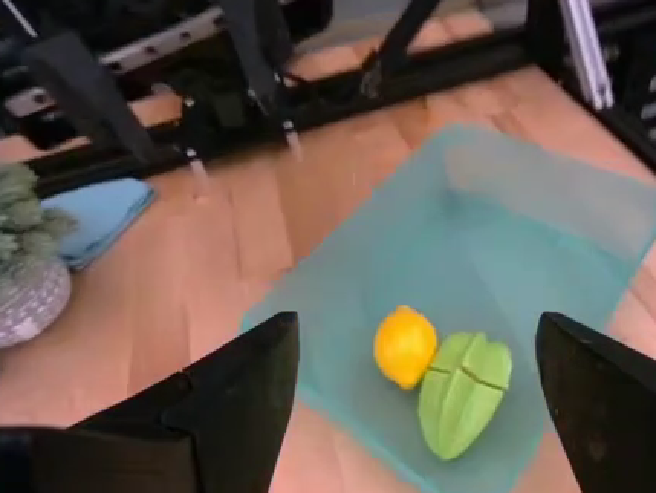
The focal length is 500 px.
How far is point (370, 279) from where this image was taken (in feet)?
1.306

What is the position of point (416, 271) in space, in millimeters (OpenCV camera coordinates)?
(73, 21, 400)

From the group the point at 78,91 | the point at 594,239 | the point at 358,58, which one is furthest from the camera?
the point at 358,58

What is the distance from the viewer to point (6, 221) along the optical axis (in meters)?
0.380

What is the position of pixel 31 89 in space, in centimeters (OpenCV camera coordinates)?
(-14.9, -7.9, 26.4)

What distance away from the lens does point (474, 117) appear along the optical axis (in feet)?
1.713

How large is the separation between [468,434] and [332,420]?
0.314ft

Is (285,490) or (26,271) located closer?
(285,490)

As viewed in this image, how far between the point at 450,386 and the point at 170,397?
242 millimetres

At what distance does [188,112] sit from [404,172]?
29.6cm

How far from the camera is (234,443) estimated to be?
0.231ft

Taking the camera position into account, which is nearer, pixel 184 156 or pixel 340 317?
pixel 340 317

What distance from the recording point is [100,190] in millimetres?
539

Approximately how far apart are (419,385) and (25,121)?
0.885 ft

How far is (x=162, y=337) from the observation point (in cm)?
41.0

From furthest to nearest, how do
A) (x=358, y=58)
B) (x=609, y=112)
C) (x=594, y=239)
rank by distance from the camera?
1. (x=358, y=58)
2. (x=609, y=112)
3. (x=594, y=239)

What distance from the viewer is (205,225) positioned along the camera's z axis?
0.490 metres

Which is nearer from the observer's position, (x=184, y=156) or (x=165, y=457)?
(x=165, y=457)

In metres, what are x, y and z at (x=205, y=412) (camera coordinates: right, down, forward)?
(-0.015, 0.021, 0.064)

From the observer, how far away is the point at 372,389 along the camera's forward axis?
341 mm

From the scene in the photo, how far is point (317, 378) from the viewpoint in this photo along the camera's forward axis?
35.6 cm

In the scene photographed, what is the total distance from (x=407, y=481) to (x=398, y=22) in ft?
1.420

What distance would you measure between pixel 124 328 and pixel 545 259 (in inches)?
13.67
